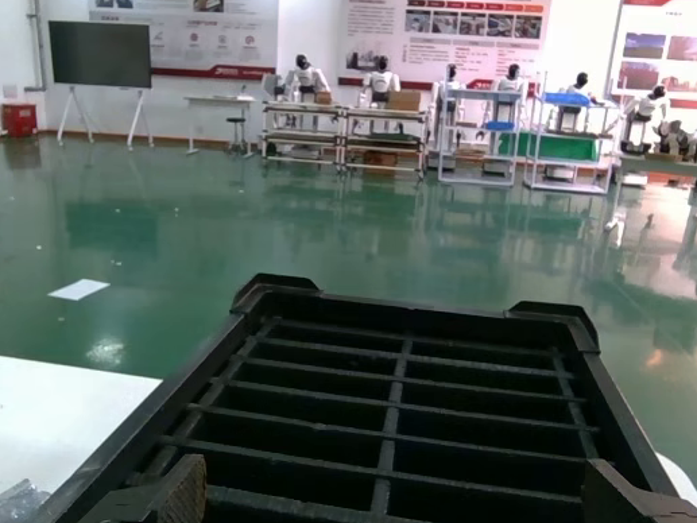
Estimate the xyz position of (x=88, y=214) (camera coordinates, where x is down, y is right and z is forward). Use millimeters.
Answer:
(-357, -1989, 4058)

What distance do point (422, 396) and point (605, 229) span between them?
4.412 m

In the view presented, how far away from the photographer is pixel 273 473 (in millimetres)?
354

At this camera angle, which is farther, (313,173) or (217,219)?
(313,173)

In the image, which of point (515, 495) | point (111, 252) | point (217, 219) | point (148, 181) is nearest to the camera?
point (515, 495)

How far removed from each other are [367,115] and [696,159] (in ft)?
10.686

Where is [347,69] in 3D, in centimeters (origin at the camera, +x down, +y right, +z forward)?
(-233.5, -1.7, 634.5)

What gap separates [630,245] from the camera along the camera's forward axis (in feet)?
12.908

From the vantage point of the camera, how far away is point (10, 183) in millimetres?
4858

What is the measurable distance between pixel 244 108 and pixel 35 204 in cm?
295.1

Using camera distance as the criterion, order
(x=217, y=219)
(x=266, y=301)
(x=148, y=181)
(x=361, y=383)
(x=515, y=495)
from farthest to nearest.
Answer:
1. (x=148, y=181)
2. (x=217, y=219)
3. (x=266, y=301)
4. (x=361, y=383)
5. (x=515, y=495)

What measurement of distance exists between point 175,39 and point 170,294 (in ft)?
16.083

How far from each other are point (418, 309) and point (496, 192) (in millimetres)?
5274

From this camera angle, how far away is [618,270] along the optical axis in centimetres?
339.7

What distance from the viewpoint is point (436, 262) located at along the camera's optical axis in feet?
10.949

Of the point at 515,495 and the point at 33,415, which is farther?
the point at 33,415

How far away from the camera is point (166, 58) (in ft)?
21.539

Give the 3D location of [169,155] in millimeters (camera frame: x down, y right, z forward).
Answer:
(-1313, -2219, 6545)

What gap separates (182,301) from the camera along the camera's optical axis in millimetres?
2687

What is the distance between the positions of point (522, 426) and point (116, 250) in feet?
11.001

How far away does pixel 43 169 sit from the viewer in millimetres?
5456

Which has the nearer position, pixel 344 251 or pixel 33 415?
pixel 33 415

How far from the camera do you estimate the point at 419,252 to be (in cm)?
350.1
